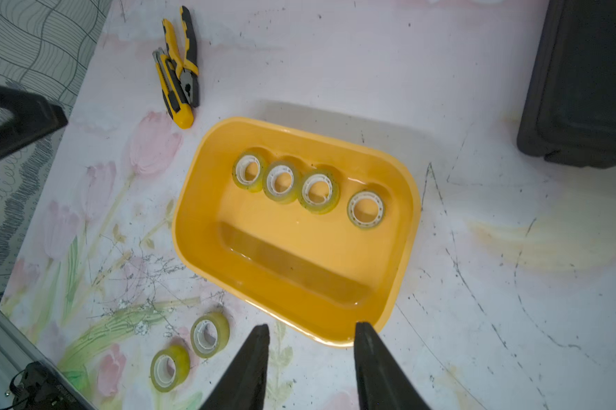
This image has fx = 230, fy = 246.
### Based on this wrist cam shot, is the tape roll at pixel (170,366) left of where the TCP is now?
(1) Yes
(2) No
1

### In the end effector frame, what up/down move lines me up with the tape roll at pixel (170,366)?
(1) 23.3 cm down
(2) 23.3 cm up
1

